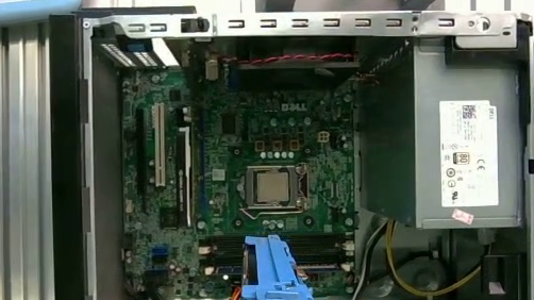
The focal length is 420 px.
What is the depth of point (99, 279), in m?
0.370
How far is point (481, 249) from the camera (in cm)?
39.6
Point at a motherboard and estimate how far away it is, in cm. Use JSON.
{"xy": [228, 163], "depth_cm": 44.5}
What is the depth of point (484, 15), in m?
0.294
